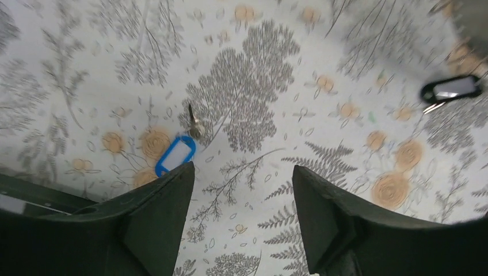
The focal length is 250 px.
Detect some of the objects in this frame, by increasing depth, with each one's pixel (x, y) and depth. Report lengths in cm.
- blue key tag: [183, 148], 22.9 cm
- dark metallic object: [196, 130], 23.0 cm
- black key tag: [464, 86], 24.1 cm

